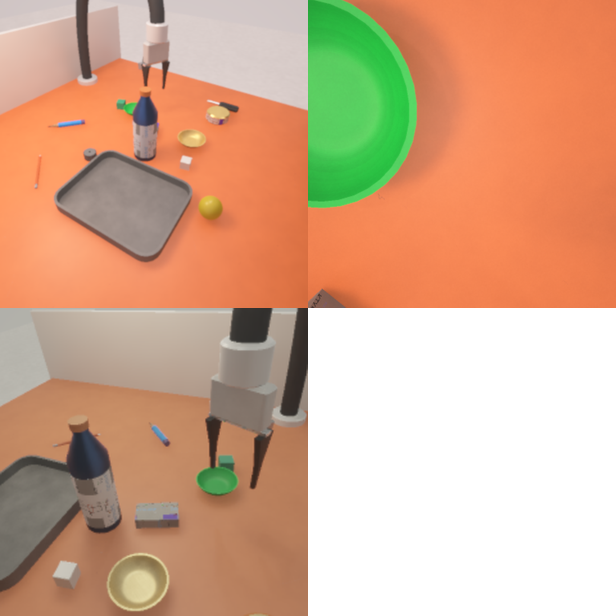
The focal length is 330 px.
If I'm looking through this camera, how far away is the bowl at <311, 99>? (in meters) Tell me briefly. 0.15 metres, roughly.
Could you work out the distance between the bowl at <311, 99> and the spot at pixel <382, 71>? (in meters) Tell me briefly. Roughly 0.04 metres.
Taking 0.07 metres as the threshold, is the spot at pixel <524, 107> beyond it from the camera? Yep
At what distance from the camera does the spot at pixel <496, 12> appear? (in meters) Tell me briefly. Roughly 0.14 metres from the viewpoint.
